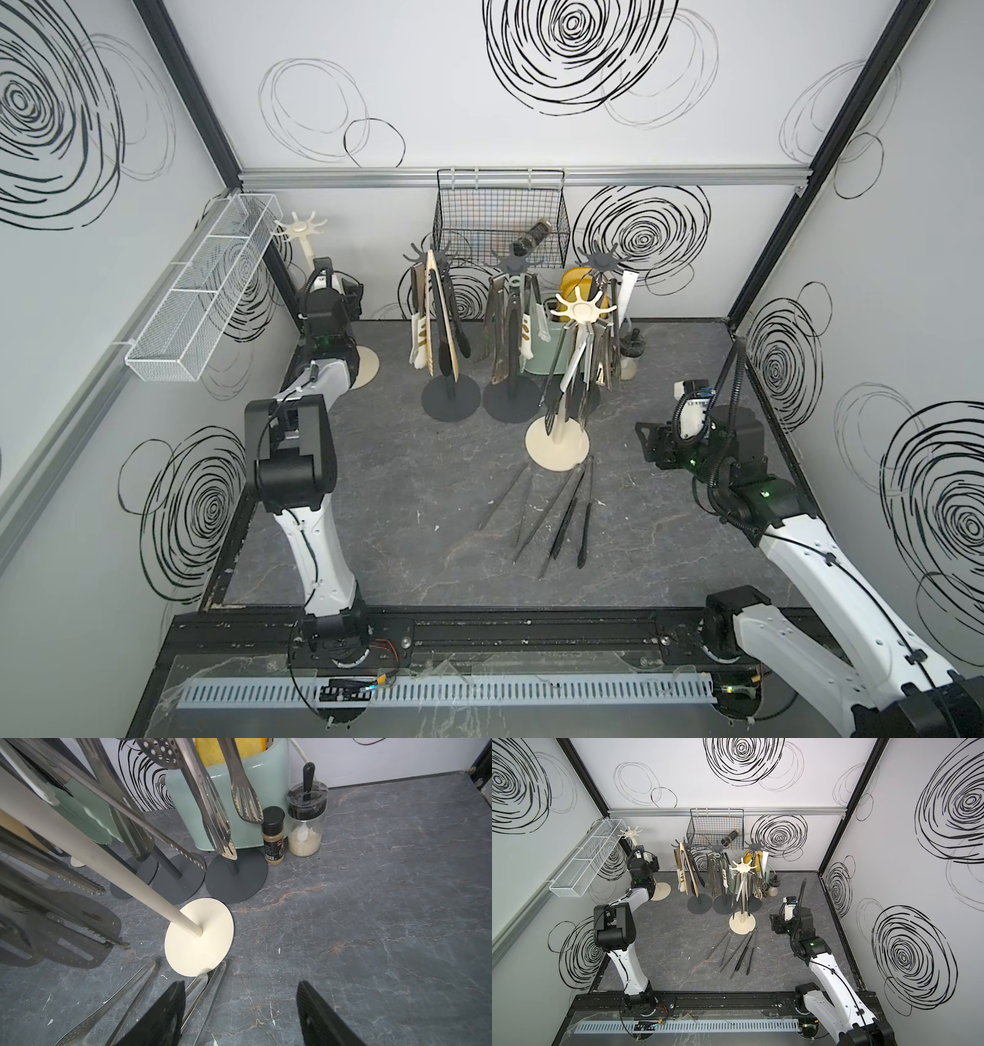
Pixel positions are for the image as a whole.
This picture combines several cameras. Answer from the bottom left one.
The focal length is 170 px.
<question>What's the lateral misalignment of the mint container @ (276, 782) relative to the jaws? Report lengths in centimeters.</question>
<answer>That's 5.4 cm right.</answer>
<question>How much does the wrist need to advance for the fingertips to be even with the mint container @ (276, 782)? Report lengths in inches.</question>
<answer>I'd say 10.1 in.</answer>
